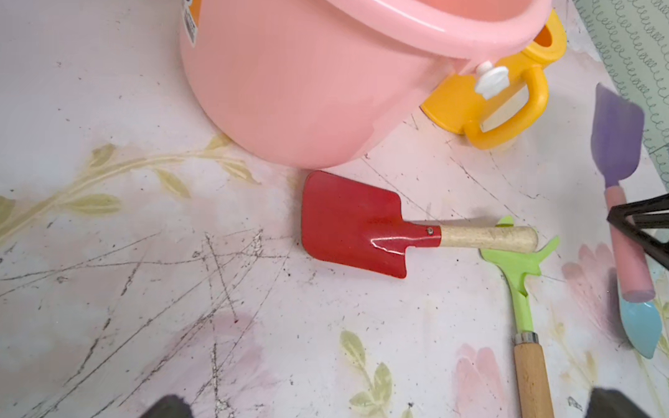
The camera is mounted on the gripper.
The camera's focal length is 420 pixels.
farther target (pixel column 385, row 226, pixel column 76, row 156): pixel column 385, row 226
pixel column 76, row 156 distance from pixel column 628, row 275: 43.6cm
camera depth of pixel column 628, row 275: 35.3cm
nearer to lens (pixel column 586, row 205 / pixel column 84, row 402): pixel column 84, row 402
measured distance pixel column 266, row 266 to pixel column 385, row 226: 9.8cm
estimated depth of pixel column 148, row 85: 30.6cm
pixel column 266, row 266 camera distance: 29.1cm
